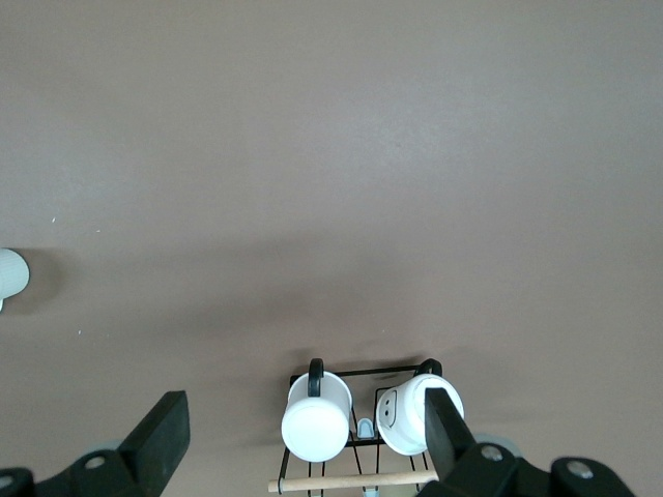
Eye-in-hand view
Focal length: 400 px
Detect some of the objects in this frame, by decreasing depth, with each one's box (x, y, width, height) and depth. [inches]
1. white mug: [0, 248, 29, 63]; 23.7 in
2. white mug: [376, 359, 88, 97]; 20.2 in
3. white mug: [282, 359, 70, 104]; 19.8 in

